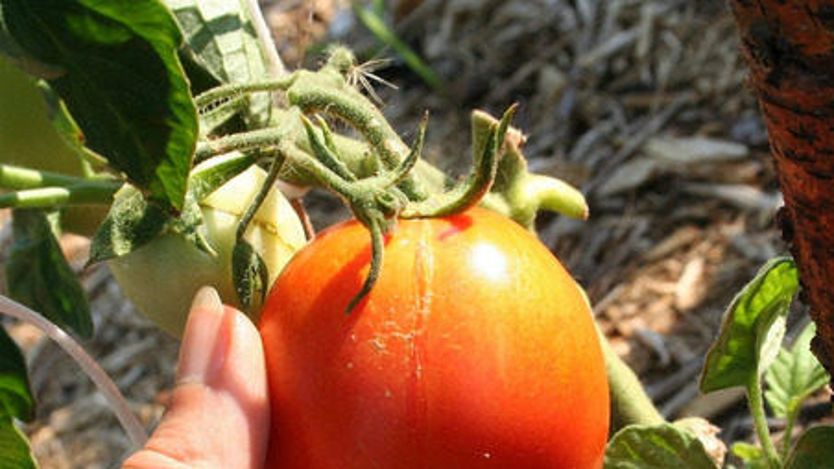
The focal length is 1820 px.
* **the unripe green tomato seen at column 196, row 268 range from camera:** 39.0 centimetres
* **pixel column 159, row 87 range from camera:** 34.6 centimetres
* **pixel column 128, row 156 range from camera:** 35.1 centimetres
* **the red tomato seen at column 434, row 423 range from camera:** 34.9 centimetres
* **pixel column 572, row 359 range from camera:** 35.9 centimetres
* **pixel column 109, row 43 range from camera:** 34.4 centimetres
